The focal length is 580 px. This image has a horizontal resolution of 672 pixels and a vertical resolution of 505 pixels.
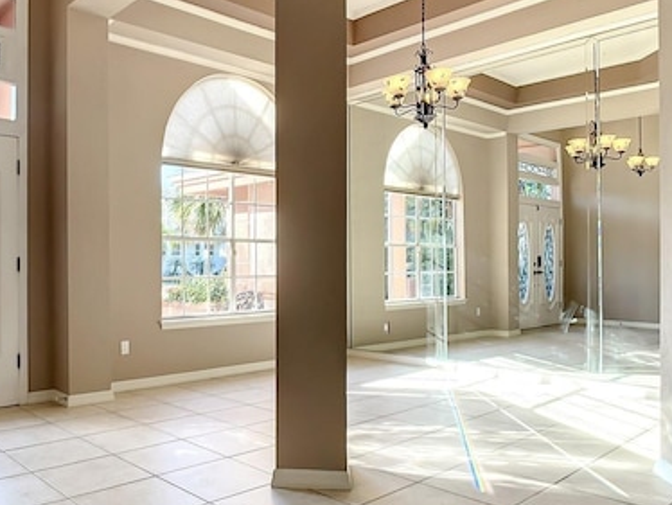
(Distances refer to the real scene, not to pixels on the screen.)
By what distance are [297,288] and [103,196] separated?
8.34 ft

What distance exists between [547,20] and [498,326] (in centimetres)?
400

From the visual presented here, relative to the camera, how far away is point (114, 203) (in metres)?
5.16

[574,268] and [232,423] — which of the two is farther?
[574,268]

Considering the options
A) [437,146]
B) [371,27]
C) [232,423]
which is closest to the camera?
[232,423]

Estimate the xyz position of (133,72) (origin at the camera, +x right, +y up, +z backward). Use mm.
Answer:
(-1937, 1711, -5358)

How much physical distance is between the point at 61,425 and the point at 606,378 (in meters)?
4.99

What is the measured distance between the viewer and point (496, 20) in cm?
594

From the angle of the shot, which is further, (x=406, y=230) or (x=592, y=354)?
(x=406, y=230)

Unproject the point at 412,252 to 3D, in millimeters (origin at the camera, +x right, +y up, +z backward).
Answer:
(987, -15, -8079)

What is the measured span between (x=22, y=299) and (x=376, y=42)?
14.6 ft

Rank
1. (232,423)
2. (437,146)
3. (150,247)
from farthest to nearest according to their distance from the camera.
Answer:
(437,146) > (150,247) > (232,423)

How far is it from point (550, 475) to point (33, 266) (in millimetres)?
4084

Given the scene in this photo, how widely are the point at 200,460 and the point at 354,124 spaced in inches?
206

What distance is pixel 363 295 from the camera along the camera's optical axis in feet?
24.8

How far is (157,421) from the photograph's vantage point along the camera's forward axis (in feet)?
13.5

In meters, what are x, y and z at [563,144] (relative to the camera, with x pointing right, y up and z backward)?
(2.49, 1.19, -7.00)

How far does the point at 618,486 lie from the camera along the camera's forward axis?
3199 mm

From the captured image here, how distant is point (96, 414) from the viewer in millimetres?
4260

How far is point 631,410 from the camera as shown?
490 centimetres

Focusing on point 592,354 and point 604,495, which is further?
point 592,354

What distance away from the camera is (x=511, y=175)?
805cm

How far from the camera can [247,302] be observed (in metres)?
6.38
